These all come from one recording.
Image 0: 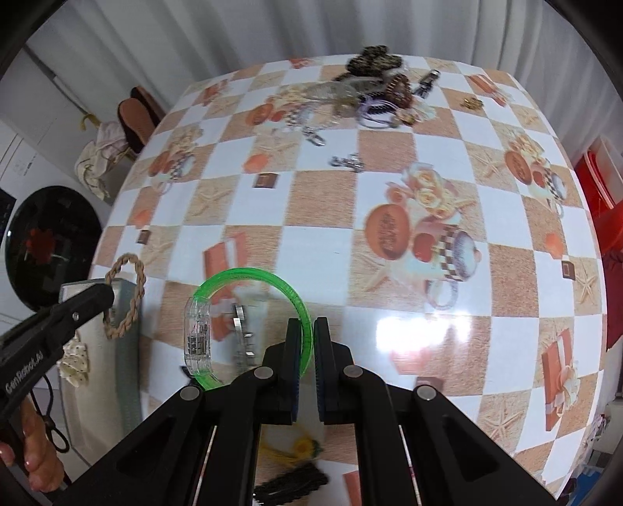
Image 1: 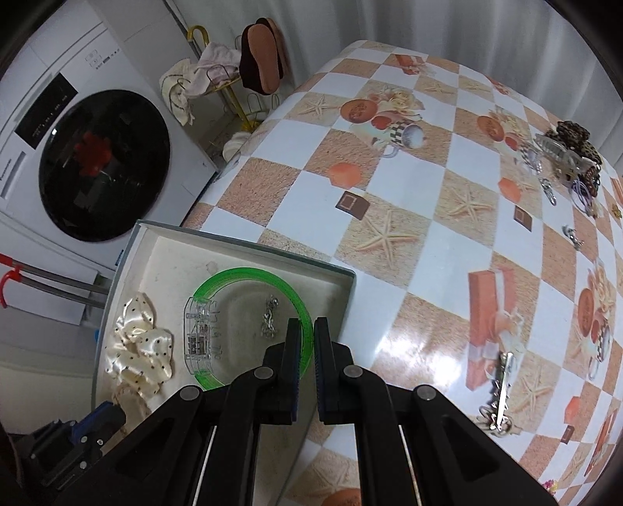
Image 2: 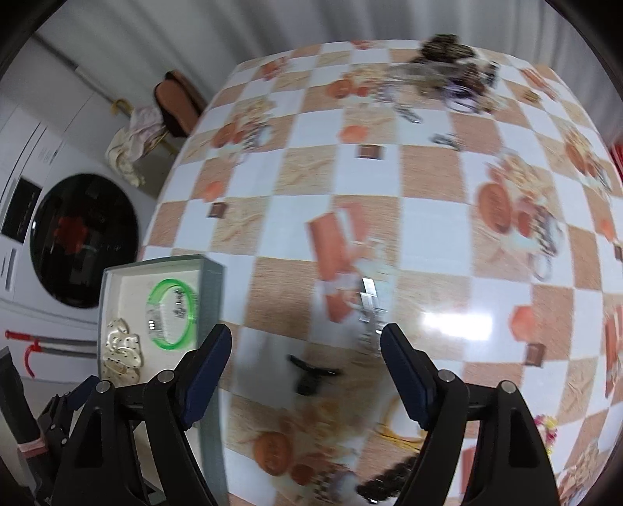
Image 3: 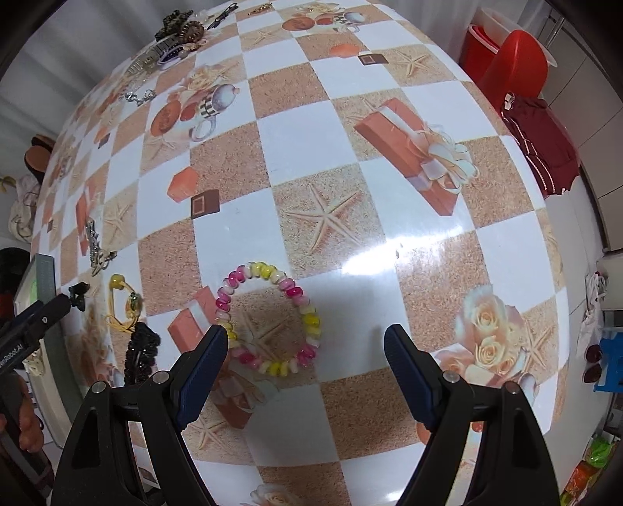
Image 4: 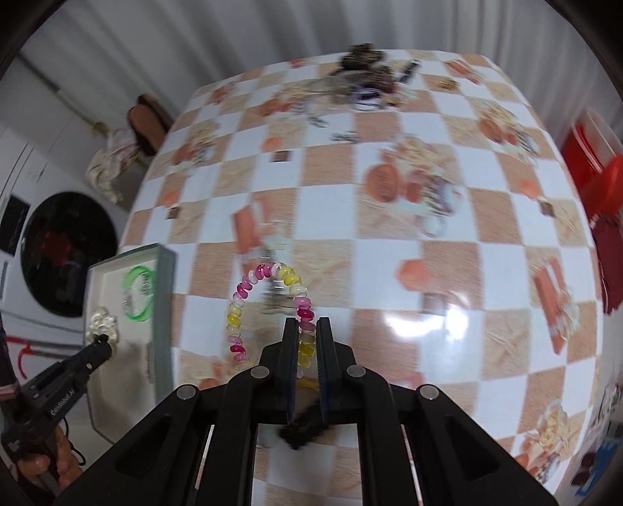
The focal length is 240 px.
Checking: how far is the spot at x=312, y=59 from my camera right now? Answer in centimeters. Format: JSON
{"result_cm": 37.5}

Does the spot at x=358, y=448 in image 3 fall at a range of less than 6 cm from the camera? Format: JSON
{"result": false}

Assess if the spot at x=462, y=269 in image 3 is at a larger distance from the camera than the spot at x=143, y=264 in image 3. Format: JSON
{"result": false}

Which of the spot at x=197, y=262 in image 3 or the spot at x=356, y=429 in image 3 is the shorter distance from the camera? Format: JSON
{"result": "spot at x=356, y=429 in image 3"}

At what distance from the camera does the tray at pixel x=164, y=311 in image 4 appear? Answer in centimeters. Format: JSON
{"result_cm": 25.2}

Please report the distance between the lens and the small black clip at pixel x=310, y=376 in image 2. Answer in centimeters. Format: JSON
{"result_cm": 17.8}

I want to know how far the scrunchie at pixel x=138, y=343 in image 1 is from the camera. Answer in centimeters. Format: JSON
{"result_cm": 15.7}

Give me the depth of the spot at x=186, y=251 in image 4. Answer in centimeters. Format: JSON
{"result_cm": 28.5}

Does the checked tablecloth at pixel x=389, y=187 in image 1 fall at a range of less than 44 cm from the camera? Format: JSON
{"result": true}

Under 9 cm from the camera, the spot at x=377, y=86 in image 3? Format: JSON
{"result": false}

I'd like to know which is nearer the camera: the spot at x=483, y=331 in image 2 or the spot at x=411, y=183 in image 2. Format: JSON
{"result": "spot at x=483, y=331 in image 2"}

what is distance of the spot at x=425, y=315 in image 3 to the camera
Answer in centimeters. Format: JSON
{"result_cm": 13.2}

